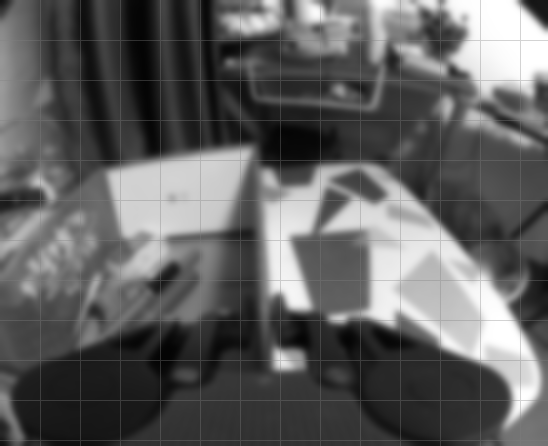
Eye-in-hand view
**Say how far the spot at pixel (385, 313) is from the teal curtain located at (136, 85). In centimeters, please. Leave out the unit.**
66.1

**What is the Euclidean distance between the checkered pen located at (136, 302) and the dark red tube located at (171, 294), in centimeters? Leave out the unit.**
3.9

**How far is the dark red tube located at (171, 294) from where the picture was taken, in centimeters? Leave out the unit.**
26.0

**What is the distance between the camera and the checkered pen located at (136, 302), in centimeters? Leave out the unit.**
23.8

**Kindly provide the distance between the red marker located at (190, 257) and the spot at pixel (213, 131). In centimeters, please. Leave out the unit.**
53.0

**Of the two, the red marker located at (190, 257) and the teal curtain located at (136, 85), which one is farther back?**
teal curtain

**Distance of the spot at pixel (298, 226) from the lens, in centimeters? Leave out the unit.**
38.8

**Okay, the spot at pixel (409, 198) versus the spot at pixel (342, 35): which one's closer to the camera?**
spot at pixel (409, 198)

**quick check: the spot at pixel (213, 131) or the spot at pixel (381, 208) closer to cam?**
spot at pixel (381, 208)

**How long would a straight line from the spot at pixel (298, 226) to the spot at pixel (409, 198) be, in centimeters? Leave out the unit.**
24.7

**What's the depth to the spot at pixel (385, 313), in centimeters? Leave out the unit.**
24.9

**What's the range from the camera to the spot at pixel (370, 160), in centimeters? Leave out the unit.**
109.5

